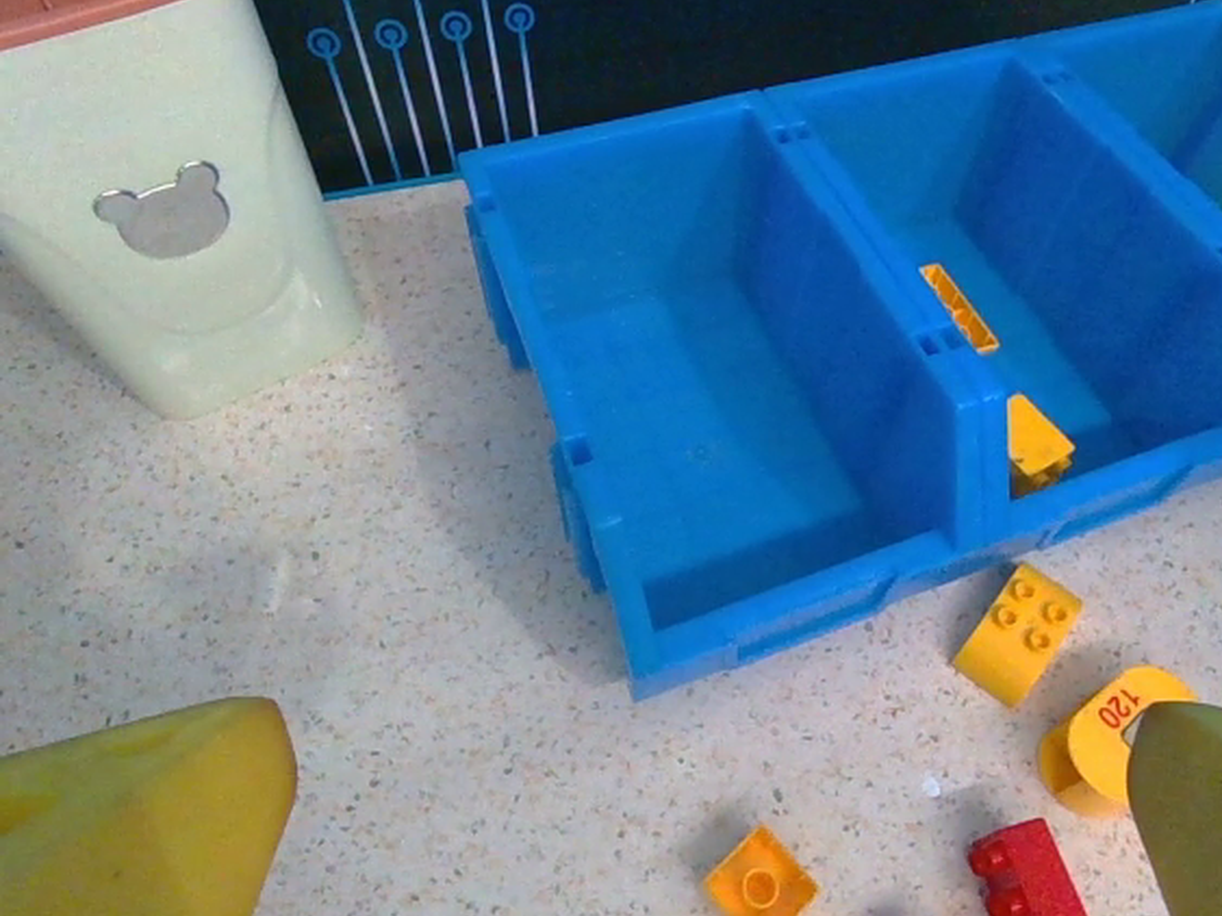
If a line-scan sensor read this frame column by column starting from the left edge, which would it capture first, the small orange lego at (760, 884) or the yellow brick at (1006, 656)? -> the small orange lego
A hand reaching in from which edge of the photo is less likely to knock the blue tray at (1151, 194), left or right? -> left
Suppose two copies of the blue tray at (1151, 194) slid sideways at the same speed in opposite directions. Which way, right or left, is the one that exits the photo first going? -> right
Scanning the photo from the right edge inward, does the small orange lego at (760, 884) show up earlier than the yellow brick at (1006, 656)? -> no
